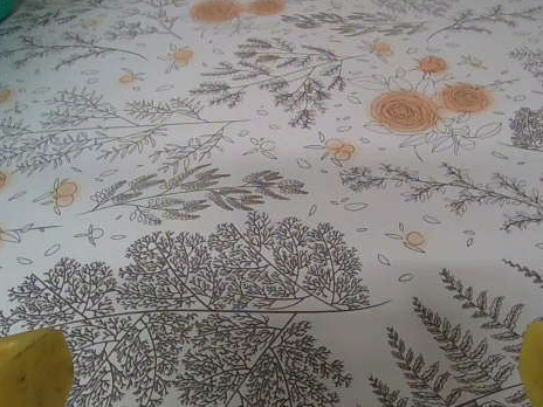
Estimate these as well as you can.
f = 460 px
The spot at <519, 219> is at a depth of 0.212 m.
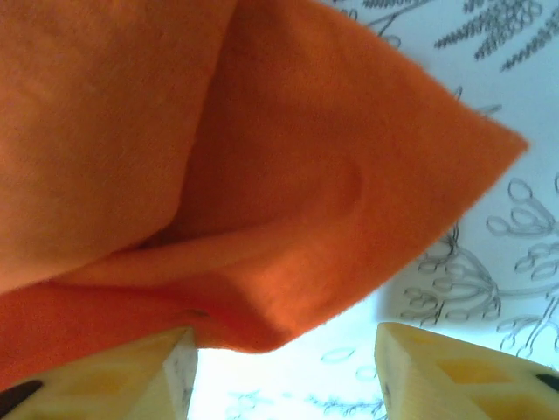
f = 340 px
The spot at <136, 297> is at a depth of 0.093 m.
